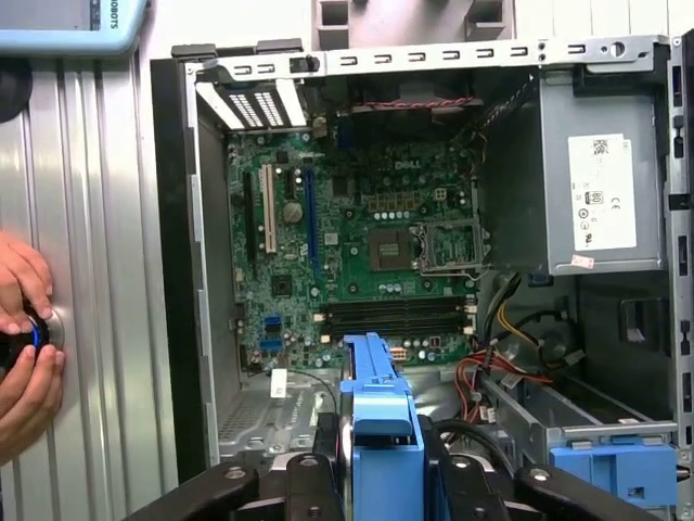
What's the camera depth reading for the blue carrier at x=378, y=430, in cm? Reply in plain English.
In camera coordinates, the blue carrier at x=378, y=430 has a depth of 12.2 cm.
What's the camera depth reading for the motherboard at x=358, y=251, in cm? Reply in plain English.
In camera coordinates, the motherboard at x=358, y=251 has a depth of 42.9 cm.
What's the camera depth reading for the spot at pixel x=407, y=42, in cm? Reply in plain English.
In camera coordinates, the spot at pixel x=407, y=42 has a depth of 44.0 cm.
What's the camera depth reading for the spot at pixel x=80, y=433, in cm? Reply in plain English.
In camera coordinates, the spot at pixel x=80, y=433 has a depth of 45.6 cm.
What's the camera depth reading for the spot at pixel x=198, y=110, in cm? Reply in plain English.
In camera coordinates, the spot at pixel x=198, y=110 has a depth of 35.9 cm.
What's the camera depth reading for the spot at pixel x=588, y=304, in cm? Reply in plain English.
In camera coordinates, the spot at pixel x=588, y=304 has a depth of 42.1 cm.
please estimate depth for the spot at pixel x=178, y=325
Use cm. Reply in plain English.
The camera sees the spot at pixel x=178, y=325 at a depth of 27.8 cm.
